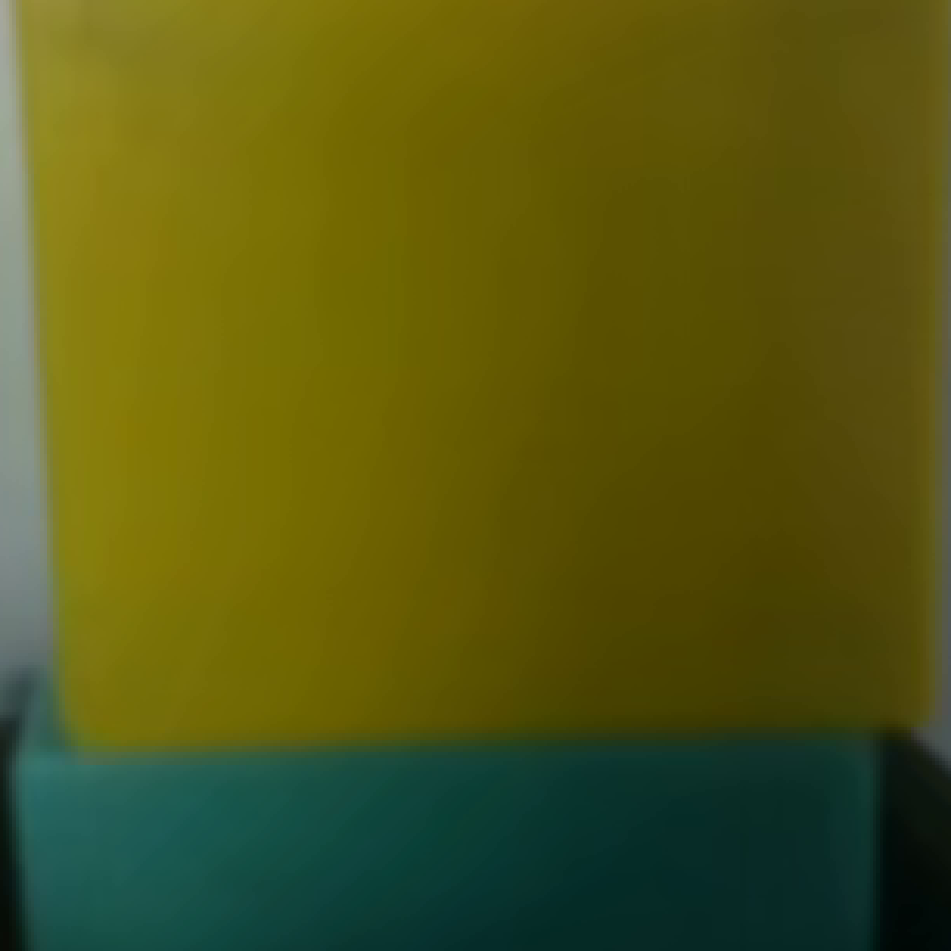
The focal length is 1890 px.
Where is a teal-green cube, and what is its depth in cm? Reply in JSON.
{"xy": [439, 893], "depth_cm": 9.6}
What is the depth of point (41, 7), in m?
0.087
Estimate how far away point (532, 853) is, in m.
0.096
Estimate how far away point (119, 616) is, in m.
0.093
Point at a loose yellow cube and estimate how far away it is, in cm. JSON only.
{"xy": [486, 303], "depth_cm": 9.0}
